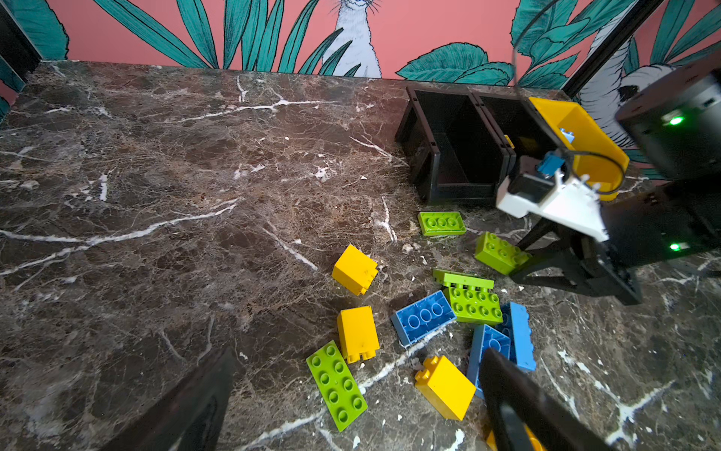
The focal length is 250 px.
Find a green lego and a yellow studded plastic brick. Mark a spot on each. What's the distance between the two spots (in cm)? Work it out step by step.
Green lego: pixel (339, 389), depth ~ 23.6 cm
Yellow studded plastic brick: pixel (444, 386), depth ~ 23.5 cm
Difference in the image plane ~ 9.8 cm
Depth difference = 23.6 - 23.5 = 0.1 cm
Total distance = sqrt(difference in the image plane**2 + depth difference**2) = sqrt(9.8**2 + 0.1**2) = 9.8 cm
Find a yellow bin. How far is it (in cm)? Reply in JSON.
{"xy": [564, 115], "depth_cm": 49.6}
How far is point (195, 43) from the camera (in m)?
0.450
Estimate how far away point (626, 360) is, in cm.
31.7
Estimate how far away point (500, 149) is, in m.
0.365
